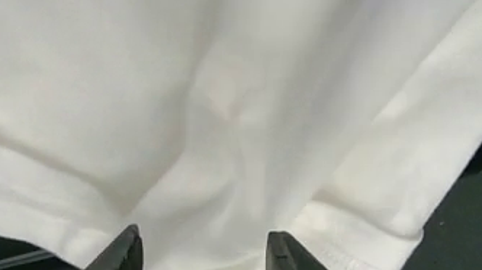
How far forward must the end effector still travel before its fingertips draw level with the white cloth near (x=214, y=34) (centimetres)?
It's 7.6 cm.
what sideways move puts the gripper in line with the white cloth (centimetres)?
Probably 0.2 cm to the right.
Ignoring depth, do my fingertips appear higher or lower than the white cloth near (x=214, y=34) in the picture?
The fingertips are lower in the picture.
